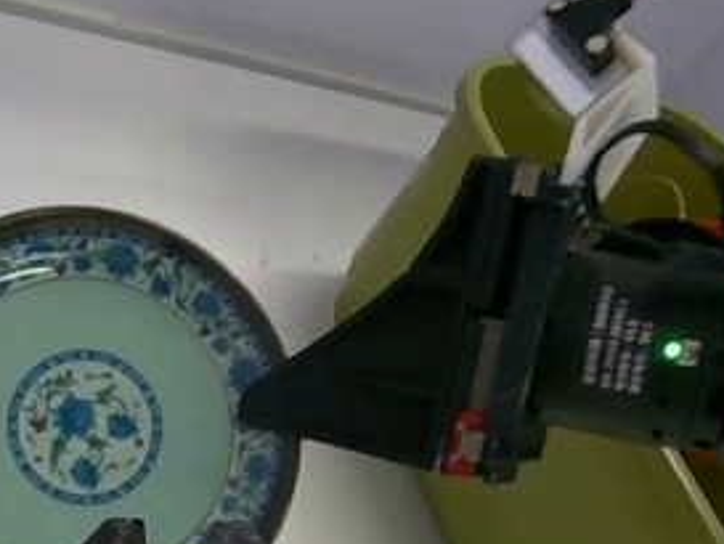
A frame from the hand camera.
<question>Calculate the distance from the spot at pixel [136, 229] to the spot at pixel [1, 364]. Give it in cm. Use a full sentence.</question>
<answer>Measured point to point, the spot at pixel [136, 229] and the spot at pixel [1, 364] are 6.5 centimeters apart.</answer>
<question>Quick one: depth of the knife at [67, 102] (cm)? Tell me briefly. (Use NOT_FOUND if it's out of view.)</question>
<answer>NOT_FOUND</answer>
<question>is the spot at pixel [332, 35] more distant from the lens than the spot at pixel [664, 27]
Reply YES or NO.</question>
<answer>NO</answer>
